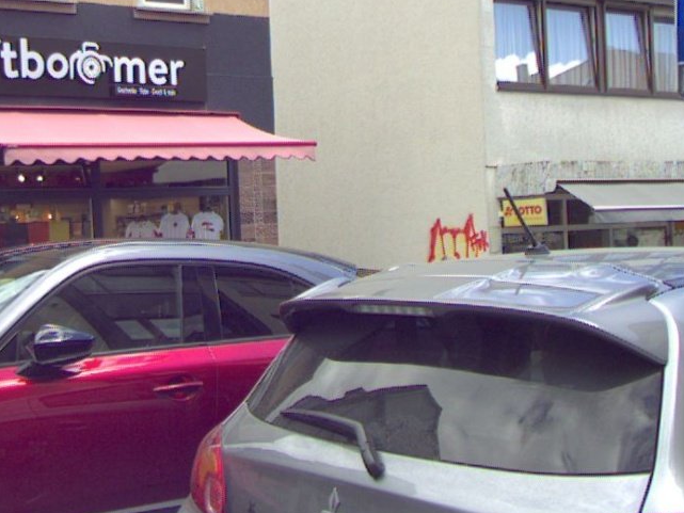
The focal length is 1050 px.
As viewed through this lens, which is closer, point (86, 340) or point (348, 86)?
point (86, 340)

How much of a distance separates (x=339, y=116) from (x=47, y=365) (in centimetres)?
1669

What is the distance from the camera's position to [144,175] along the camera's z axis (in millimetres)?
15762

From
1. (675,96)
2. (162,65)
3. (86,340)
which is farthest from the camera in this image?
(162,65)

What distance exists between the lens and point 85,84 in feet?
42.3

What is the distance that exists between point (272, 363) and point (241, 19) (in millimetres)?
12324

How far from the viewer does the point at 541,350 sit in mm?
2296

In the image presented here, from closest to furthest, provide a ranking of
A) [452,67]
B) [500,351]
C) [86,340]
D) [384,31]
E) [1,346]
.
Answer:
[500,351]
[1,346]
[86,340]
[452,67]
[384,31]

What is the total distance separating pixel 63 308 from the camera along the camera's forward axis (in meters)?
5.28

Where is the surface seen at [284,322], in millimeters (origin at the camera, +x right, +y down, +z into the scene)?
(-168, 179, 2966)

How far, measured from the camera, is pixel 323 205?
818 inches

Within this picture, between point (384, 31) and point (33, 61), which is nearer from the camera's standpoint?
point (33, 61)

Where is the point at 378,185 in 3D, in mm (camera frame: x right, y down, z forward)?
(604, -1254, 19633)

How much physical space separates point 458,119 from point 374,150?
2085 mm

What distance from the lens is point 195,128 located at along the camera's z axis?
1275 centimetres

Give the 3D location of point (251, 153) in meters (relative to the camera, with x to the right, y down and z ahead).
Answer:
(-1.28, -1.38, 14.65)

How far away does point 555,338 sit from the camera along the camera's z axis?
2.28 meters

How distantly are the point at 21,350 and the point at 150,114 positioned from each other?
955cm

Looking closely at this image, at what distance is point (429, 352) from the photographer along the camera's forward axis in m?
2.54

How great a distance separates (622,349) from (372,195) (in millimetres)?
17570

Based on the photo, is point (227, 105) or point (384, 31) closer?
point (227, 105)

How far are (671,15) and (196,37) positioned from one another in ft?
29.1

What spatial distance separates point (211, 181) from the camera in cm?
1423
